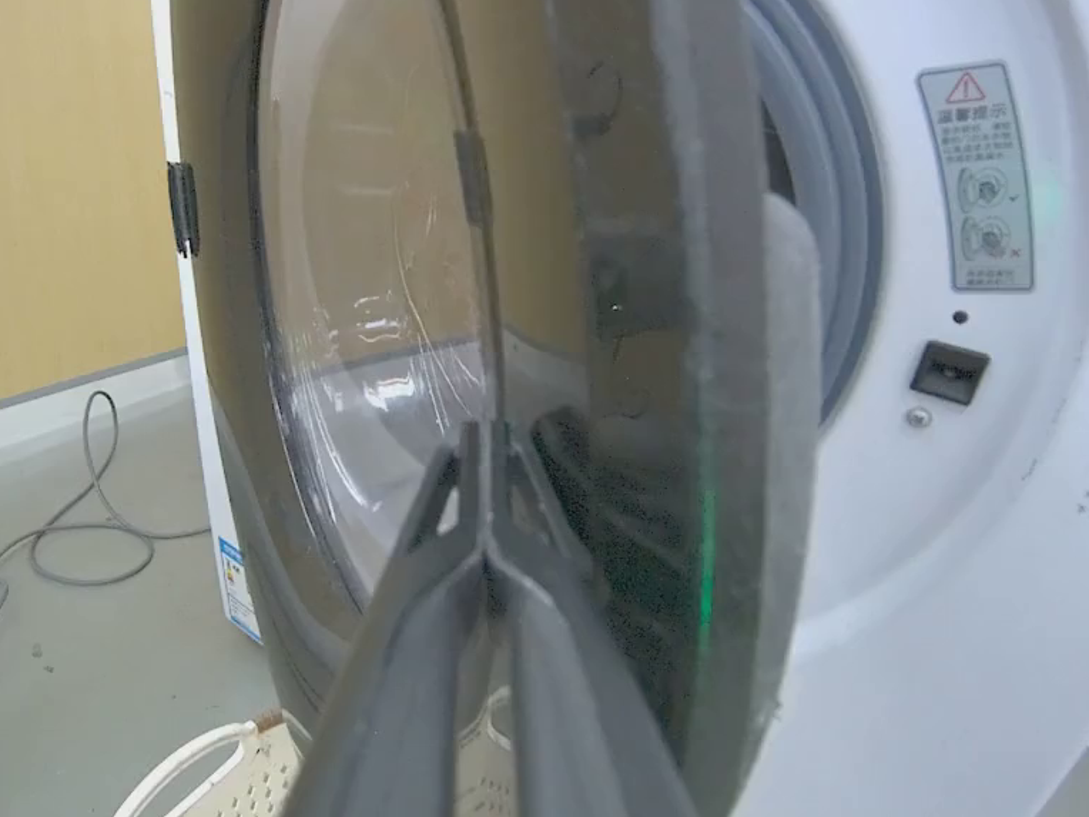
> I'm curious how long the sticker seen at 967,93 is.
approximately 0.081 m
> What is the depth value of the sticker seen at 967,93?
approximately 0.240 m
